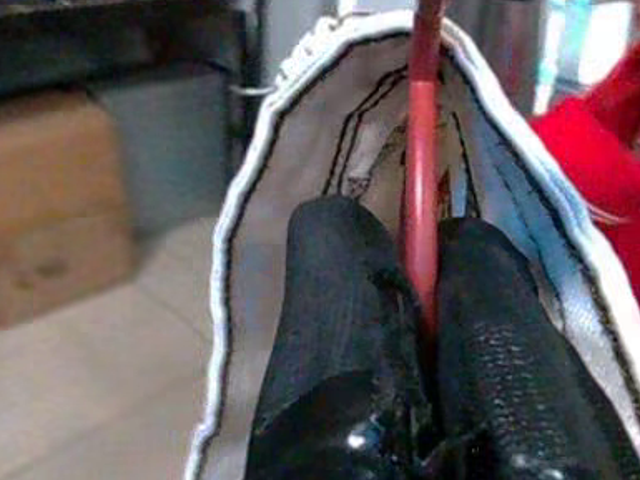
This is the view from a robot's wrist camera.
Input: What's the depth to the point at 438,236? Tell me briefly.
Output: Measured from the camera, the point at 438,236 is 3.4 inches away.
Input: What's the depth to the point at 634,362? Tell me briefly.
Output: Measured from the camera, the point at 634,362 is 3.3 inches away.
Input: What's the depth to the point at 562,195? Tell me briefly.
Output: Measured from the camera, the point at 562,195 is 3.5 inches away.
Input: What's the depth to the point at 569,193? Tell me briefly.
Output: Measured from the camera, the point at 569,193 is 3.5 inches away.
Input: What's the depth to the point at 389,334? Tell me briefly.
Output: Measured from the camera, the point at 389,334 is 2.6 inches away.
